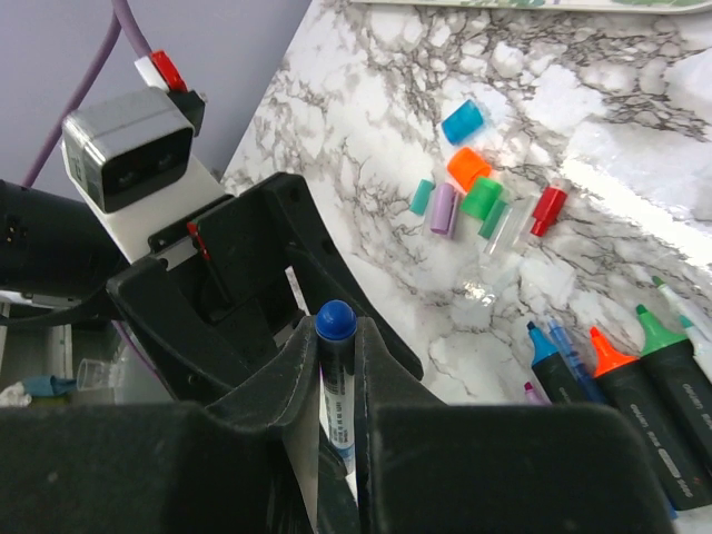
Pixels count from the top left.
The green cap at <483, 195>: how long? Answer: 3.0 centimeters
